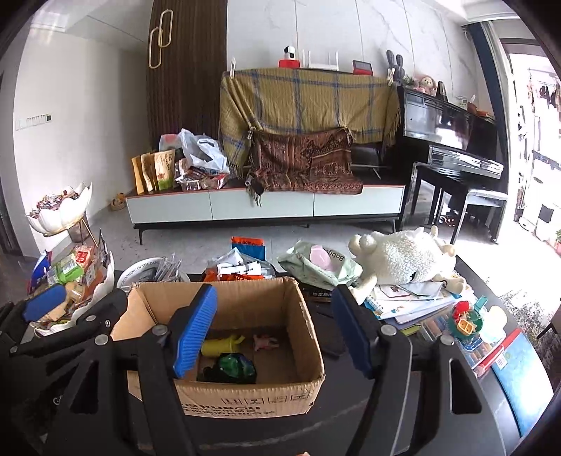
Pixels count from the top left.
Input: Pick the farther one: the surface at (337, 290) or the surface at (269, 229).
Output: The surface at (269, 229)
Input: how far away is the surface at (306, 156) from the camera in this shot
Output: 1.40 m
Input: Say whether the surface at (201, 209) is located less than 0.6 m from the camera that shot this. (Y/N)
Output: N
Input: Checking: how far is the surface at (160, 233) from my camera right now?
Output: 1.59 m
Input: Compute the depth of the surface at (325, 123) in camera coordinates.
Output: 1.29 m
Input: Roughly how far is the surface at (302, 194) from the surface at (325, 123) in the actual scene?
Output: 0.53 m
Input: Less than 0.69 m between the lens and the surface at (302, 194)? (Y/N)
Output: N
